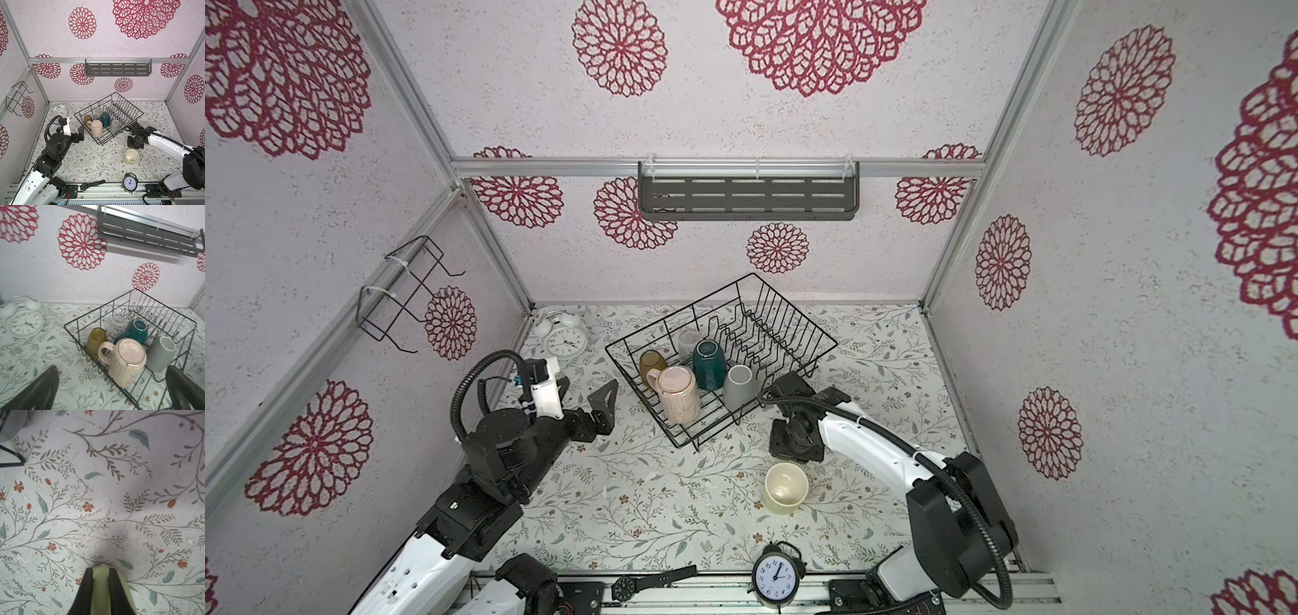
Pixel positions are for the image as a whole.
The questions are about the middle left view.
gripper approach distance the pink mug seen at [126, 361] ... 13 centimeters
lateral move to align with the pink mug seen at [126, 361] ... right: 3 centimeters
